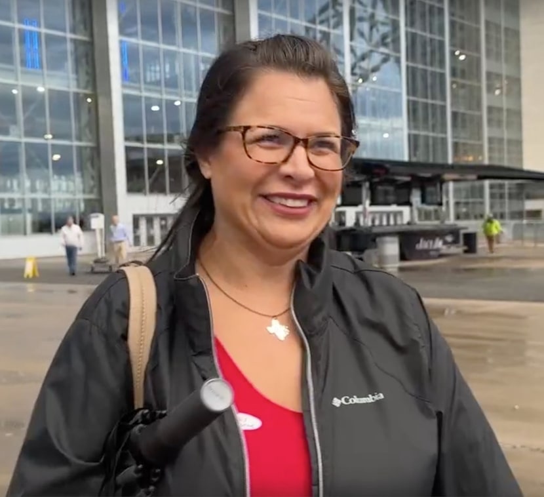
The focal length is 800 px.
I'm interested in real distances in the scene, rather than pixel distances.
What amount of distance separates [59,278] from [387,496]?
20.8 meters

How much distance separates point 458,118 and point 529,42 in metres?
12.1

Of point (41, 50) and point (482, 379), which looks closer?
point (482, 379)

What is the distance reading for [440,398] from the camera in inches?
68.7

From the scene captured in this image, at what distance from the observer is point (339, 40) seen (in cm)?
4741

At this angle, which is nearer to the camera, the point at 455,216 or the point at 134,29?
the point at 134,29

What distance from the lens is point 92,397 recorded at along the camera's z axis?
1.54 m

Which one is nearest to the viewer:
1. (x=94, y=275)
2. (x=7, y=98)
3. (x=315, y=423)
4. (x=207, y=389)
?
(x=207, y=389)

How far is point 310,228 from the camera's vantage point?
1812mm

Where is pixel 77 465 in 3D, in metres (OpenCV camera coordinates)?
(-0.37, 0.41, 1.51)

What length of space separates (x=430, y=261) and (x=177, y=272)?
25.9 metres

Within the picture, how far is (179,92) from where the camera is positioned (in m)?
39.8

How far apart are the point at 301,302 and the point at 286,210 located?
0.21 meters

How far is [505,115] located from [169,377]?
6581 cm

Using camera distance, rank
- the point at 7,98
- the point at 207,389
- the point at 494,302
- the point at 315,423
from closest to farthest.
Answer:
the point at 207,389, the point at 315,423, the point at 494,302, the point at 7,98

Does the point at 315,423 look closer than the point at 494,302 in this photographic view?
Yes

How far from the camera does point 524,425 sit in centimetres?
610

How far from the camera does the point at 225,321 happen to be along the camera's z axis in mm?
1743

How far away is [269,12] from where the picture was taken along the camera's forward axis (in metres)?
43.4

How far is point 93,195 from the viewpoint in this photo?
36469 mm

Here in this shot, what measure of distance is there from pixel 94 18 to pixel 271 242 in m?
37.0

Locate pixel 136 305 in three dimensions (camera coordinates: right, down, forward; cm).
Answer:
(-27, 11, 161)

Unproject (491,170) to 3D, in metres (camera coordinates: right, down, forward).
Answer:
(8.95, -3.16, 32.72)
